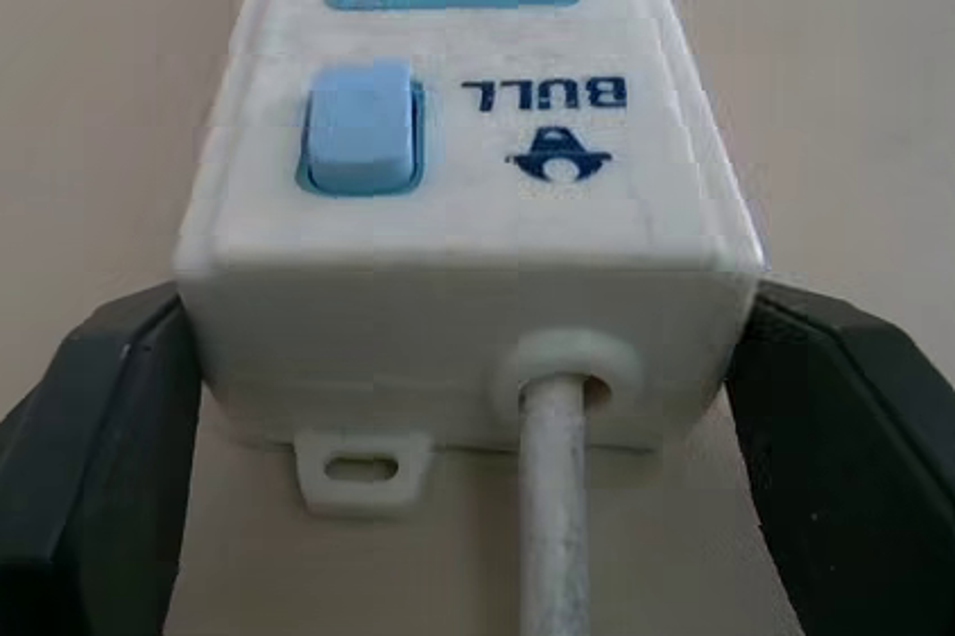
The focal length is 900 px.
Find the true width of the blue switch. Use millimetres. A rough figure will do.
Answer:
11 mm
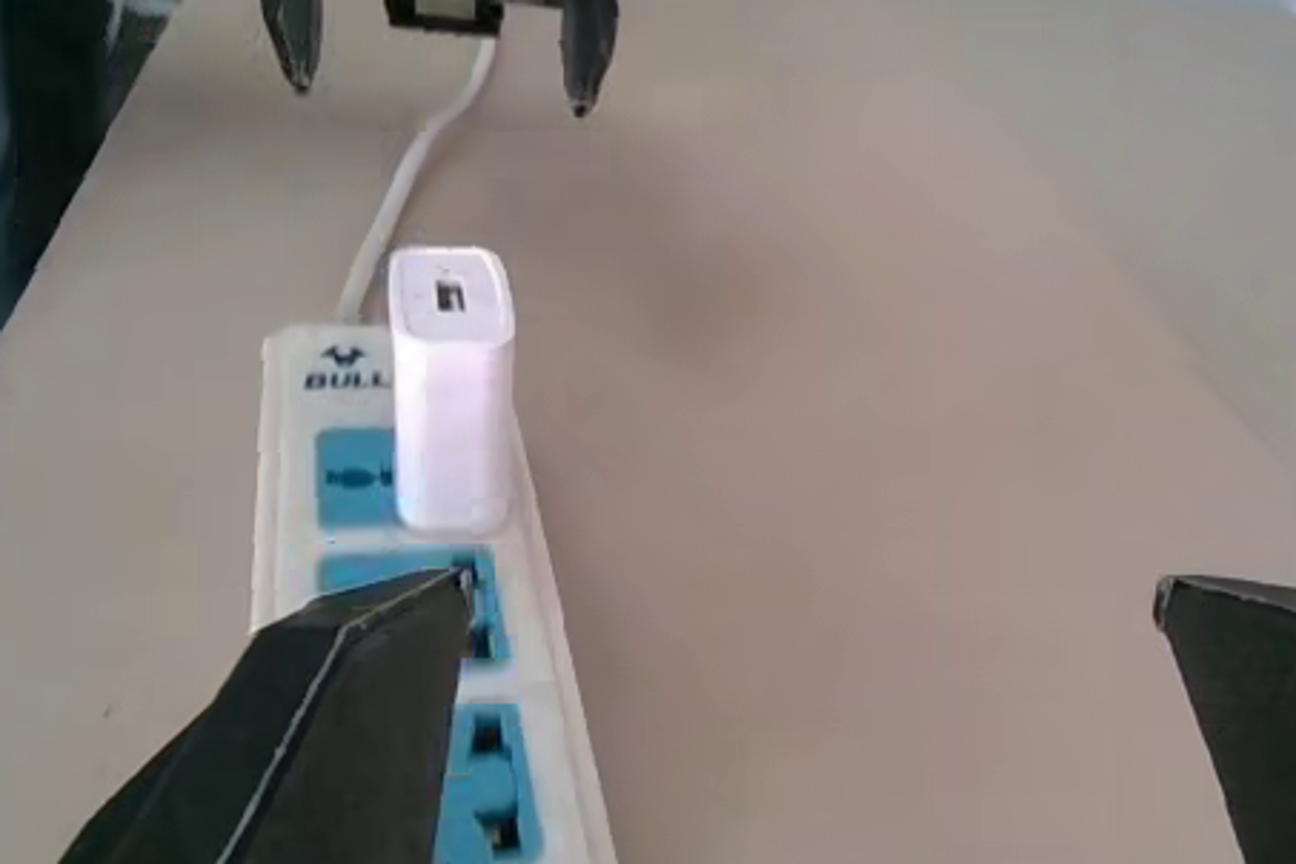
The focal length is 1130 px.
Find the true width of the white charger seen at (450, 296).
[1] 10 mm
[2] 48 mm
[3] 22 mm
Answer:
3
